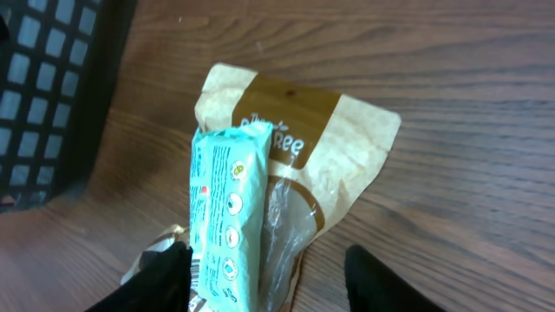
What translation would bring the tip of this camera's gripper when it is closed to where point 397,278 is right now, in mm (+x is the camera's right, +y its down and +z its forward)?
(31, -4, -26)

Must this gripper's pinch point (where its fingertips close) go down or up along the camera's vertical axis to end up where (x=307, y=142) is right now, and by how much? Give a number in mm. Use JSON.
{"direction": "up", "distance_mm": 43}

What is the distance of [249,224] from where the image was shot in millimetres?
163

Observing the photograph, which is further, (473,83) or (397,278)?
(473,83)

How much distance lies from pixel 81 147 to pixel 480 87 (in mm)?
402

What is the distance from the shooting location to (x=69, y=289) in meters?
0.358

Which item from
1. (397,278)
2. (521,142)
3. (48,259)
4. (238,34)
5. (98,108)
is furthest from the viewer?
(48,259)

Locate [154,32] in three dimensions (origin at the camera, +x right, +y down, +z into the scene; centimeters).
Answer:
(-14.4, -14.7, 33.5)

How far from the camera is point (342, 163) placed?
0.598 feet

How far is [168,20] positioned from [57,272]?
36.3 cm

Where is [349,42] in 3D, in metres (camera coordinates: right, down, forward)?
(0.057, -0.086, 0.214)

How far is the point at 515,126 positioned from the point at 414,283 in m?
0.111

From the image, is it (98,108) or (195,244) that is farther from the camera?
(98,108)

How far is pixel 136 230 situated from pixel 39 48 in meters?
0.209

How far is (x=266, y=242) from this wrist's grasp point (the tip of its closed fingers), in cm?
8.6

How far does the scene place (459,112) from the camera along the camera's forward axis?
17.4 cm

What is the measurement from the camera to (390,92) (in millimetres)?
195

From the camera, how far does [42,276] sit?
0.395 m

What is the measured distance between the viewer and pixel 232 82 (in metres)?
0.224

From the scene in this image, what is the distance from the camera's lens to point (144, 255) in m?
0.227

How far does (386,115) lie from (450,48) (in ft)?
0.190

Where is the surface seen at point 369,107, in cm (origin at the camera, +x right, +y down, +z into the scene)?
(6.6, -3.3, 19.5)

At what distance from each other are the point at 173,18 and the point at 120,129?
0.147 metres

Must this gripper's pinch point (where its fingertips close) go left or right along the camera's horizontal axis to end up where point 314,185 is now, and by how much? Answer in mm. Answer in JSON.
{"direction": "right", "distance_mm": 26}

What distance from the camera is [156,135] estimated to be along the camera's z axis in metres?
0.310

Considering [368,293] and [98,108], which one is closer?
[368,293]

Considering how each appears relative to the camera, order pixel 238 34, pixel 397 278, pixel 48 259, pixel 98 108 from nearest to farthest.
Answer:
pixel 397 278 → pixel 238 34 → pixel 98 108 → pixel 48 259
